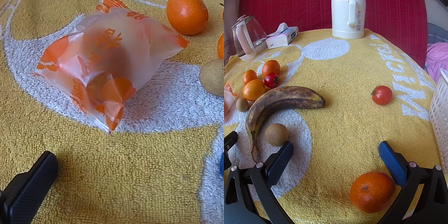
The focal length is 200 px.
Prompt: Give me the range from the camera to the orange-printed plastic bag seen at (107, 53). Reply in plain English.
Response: Maybe 10.0 cm.

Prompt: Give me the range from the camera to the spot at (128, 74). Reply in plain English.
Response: Maybe 10.5 cm.

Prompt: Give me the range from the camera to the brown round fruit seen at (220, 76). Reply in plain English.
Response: Maybe 10.9 cm.

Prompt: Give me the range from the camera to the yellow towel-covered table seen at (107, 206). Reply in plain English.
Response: Maybe 9.8 cm.

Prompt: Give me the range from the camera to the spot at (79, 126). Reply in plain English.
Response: Maybe 12.6 cm.

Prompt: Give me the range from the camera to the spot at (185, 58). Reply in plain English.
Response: Maybe 14.4 cm.

